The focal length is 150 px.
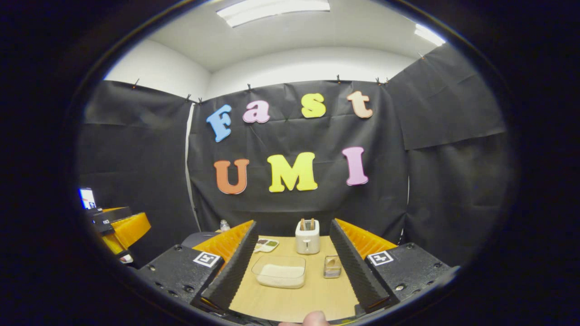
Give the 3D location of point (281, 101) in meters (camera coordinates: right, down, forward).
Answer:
(-0.084, -0.631, 1.135)

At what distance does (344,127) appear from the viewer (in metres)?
1.06

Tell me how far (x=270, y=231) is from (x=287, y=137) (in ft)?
2.74

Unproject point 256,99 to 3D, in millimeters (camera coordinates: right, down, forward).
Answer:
(-317, -682, 1161)

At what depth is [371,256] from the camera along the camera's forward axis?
65mm

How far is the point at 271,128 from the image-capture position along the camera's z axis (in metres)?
1.12

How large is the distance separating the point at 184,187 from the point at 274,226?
2.734 feet

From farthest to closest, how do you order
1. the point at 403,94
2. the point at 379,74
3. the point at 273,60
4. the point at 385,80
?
the point at 273,60 → the point at 379,74 → the point at 385,80 → the point at 403,94

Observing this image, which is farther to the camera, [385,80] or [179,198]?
[385,80]

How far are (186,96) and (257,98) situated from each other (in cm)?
78.9

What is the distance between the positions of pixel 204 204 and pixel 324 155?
1.13 meters

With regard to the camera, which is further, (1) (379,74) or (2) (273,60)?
(2) (273,60)

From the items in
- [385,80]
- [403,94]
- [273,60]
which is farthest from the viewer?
[273,60]

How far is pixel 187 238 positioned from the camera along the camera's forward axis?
451 millimetres

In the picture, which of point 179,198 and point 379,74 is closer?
point 179,198

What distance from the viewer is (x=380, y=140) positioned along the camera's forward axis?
1009 mm

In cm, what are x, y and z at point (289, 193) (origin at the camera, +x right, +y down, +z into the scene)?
(-1.2, 22.2, 105.2)

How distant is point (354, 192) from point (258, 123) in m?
0.97

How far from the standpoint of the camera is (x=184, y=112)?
97.7 cm

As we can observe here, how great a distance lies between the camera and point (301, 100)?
1125 millimetres

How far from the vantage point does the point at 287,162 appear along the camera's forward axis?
1.09 meters

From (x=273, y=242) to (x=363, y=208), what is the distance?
70.8cm

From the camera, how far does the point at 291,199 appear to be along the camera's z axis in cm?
103.9
